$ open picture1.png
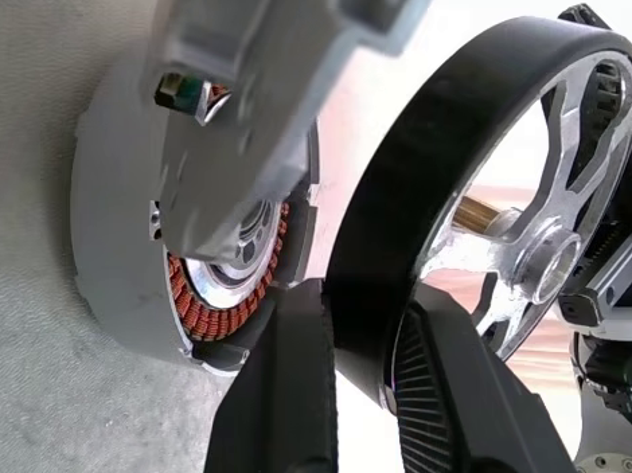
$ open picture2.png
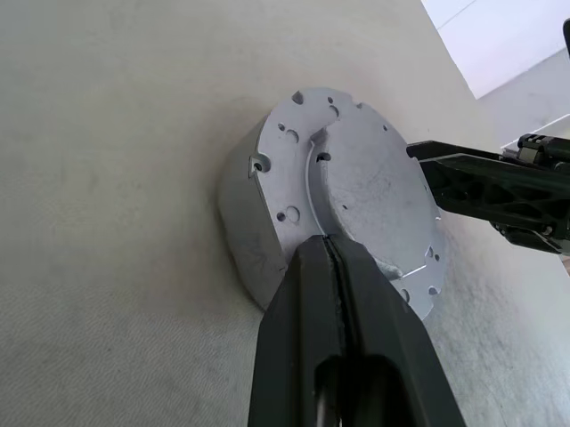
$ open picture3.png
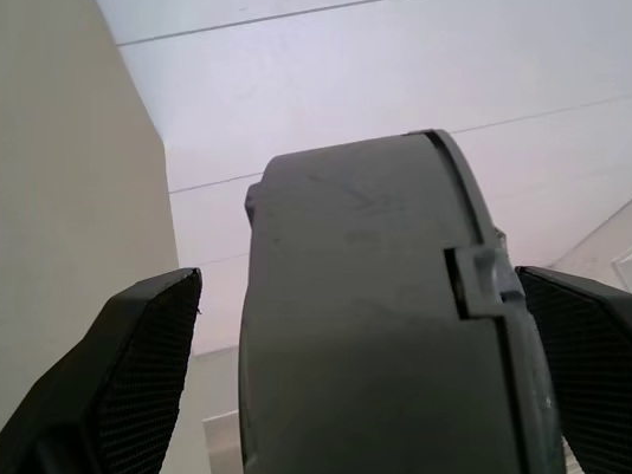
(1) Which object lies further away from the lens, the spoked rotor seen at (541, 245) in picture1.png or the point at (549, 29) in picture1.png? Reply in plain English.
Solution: Probably the spoked rotor seen at (541, 245) in picture1.png.
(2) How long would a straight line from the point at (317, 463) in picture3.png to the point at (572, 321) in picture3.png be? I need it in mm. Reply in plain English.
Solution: It comes to 50 mm.
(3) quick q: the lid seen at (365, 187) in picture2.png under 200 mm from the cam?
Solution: yes
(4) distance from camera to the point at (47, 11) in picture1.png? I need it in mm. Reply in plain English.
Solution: About 141 mm.
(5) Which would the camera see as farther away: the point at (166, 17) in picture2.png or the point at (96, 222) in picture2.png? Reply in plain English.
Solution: The point at (166, 17) in picture2.png is further away.
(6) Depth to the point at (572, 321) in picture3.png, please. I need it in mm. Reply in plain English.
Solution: It's 81 mm away.
